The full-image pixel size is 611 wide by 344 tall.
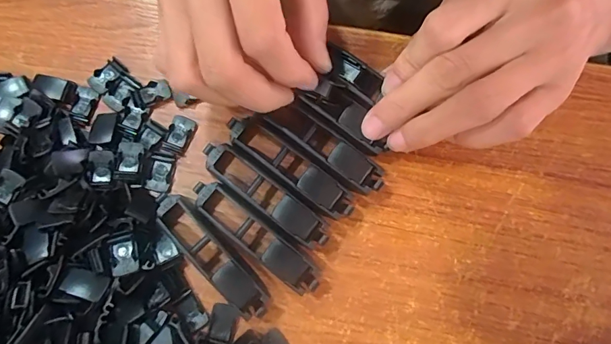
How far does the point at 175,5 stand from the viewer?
0.17 meters

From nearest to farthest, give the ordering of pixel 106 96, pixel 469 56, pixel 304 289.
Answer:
pixel 469 56
pixel 304 289
pixel 106 96

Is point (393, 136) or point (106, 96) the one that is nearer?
point (393, 136)

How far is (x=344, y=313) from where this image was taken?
0.20m

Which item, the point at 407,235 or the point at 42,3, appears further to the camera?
the point at 42,3

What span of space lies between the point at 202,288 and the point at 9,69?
164mm

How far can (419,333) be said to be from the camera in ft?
0.66

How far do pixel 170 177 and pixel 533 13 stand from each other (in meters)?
0.18

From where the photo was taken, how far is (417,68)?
188 millimetres

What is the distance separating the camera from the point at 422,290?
8.05 inches

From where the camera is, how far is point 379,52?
0.23 m

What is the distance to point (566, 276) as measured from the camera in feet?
0.66

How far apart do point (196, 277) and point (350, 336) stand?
0.265ft

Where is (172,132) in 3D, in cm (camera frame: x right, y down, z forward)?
(-7.0, -2.1, 22.4)

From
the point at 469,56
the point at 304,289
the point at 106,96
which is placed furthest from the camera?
the point at 106,96

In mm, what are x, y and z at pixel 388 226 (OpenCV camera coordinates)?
(41, 27, 212)

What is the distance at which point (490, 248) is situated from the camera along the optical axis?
8.10 inches

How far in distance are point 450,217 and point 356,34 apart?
0.11 metres

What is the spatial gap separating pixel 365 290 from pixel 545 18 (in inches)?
5.48

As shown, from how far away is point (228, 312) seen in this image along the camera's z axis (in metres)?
0.21

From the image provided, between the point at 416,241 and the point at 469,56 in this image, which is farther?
the point at 416,241

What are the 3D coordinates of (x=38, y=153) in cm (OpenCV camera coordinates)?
(-13.5, -0.9, 21.5)

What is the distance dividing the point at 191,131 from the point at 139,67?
0.05 meters
